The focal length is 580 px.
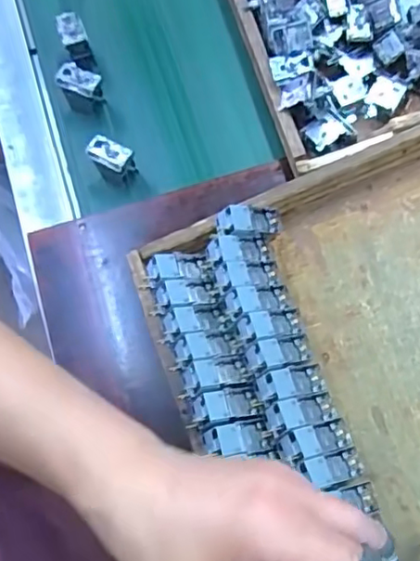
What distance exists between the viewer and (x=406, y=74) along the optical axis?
1.769ft

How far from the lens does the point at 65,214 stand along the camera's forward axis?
1.938 ft

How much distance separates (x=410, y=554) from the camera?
384mm

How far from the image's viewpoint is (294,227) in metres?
0.509

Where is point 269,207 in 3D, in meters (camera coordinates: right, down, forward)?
(0.052, -0.058, 0.491)

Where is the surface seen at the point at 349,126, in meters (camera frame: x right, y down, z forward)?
(0.130, -0.138, 0.535)

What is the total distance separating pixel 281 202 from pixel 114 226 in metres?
0.165

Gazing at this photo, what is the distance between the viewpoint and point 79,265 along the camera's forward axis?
0.557 metres

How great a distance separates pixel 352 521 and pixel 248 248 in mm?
266

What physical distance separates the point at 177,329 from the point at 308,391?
0.109 metres

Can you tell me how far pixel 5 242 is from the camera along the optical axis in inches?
38.30

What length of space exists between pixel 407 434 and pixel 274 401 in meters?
0.110

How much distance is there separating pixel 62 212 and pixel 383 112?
31.8cm

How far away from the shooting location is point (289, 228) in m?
0.510

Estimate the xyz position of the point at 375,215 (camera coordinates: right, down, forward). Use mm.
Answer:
(143, -54, 489)

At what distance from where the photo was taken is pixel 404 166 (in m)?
0.496

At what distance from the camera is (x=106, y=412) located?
0.985 feet
